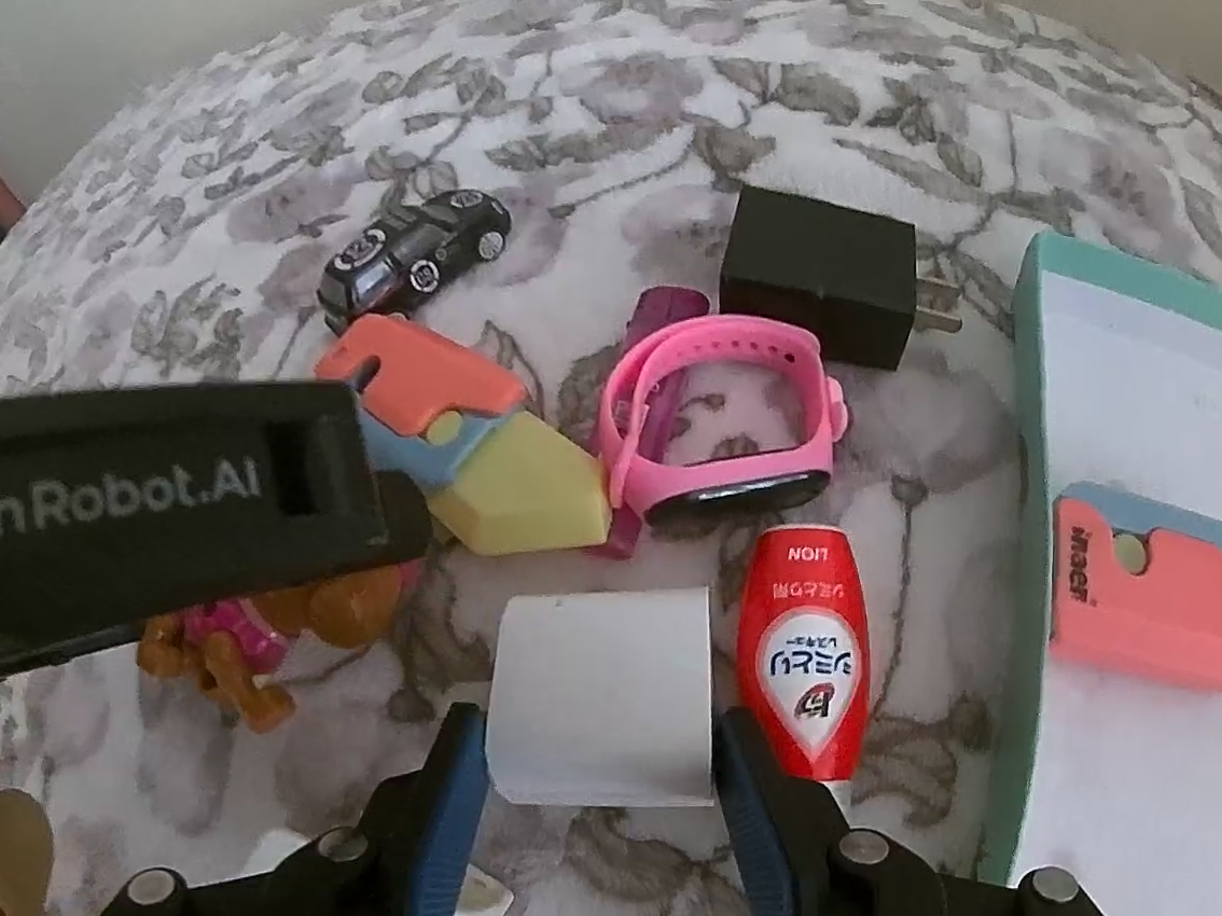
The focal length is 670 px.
If we want the white block at (606, 698) and the red bottle at (800, 650) less likely to touch, which way should the red bottle at (800, 650) be nudged sideways in the picture, left or right? Format: JSON
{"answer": "right"}
After spinning the image a half circle, would the teal-rimmed white tray at (1031, 391) lie left or right of centre? Format: JSON
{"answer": "left"}
If the image were rotated 90 degrees clockwise, would the black charger be above or below the white block at (606, 698)? Format: JSON
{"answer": "below"}
Which side of the frame, right or left, is free of the red bottle at (800, 650)? Format: JSON
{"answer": "left"}
